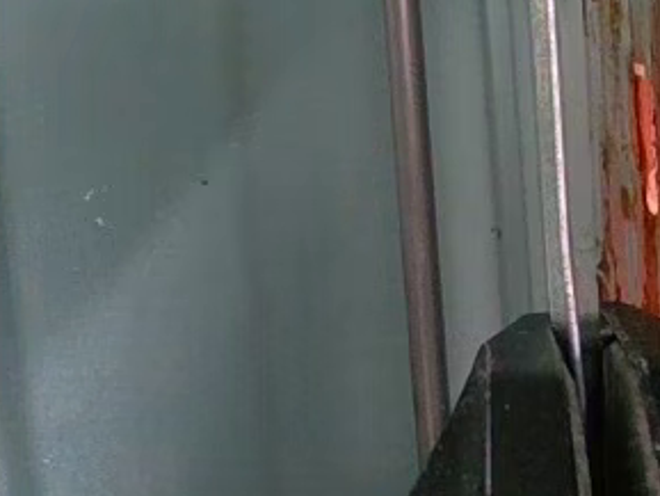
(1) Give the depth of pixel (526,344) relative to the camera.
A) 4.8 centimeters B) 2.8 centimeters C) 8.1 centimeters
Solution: C)
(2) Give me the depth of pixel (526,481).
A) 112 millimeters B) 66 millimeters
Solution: B)
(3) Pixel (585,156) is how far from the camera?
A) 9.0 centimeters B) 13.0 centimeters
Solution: A)
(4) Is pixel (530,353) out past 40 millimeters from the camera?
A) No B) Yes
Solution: B)
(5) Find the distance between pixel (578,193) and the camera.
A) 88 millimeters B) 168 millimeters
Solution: A)
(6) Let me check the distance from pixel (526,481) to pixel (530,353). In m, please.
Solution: 0.017 meters.
